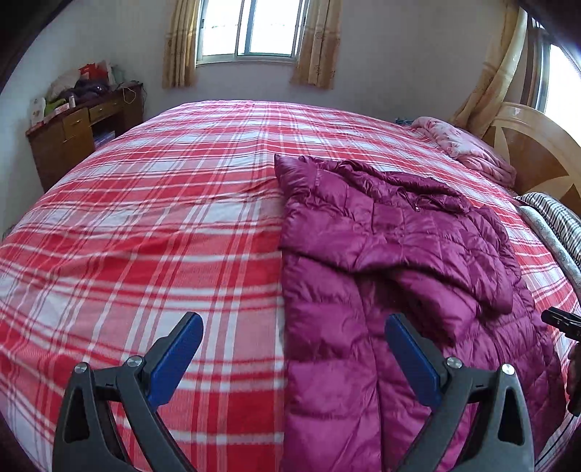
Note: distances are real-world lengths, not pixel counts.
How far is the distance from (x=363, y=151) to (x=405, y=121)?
1.32 metres

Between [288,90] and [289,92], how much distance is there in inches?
0.63

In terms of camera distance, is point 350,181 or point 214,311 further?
point 350,181

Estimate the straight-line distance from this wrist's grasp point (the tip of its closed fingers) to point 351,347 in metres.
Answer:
0.05

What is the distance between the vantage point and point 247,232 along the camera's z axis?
24.6 centimetres

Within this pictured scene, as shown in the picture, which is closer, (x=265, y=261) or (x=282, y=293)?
(x=282, y=293)

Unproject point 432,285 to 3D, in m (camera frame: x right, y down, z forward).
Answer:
(0.122, 0.031, 0.166)

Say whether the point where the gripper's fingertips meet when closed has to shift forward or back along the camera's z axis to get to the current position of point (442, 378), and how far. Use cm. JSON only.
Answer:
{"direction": "back", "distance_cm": 7.7}

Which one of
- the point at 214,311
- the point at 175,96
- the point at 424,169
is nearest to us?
the point at 214,311

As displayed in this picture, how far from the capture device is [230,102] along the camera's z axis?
3.159ft

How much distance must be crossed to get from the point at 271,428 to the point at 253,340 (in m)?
0.07

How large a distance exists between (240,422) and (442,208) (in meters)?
0.40

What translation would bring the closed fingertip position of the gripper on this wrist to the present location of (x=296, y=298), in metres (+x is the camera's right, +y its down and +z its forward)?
(0.003, 0.004, 0.044)

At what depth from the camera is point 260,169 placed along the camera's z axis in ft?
1.19

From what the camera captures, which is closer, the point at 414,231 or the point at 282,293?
the point at 282,293

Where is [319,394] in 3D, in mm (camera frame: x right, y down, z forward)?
(17, 90, 117)

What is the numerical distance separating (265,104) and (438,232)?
1.11 m

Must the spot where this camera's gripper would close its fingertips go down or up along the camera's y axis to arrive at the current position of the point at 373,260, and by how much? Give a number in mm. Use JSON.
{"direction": "up", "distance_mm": 25}

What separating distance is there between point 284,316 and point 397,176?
12.24 inches

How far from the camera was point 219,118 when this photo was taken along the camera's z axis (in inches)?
25.70

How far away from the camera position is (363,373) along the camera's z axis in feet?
0.41

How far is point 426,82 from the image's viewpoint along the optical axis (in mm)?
1412

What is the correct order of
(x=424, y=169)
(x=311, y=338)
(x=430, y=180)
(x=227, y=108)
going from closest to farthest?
(x=311, y=338) < (x=430, y=180) < (x=424, y=169) < (x=227, y=108)

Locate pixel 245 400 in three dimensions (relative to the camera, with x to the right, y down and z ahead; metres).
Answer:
(-0.032, 0.102, 0.124)

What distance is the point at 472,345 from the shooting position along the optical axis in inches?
5.44

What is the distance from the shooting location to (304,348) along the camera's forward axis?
14.4 cm

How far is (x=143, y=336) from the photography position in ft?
0.47
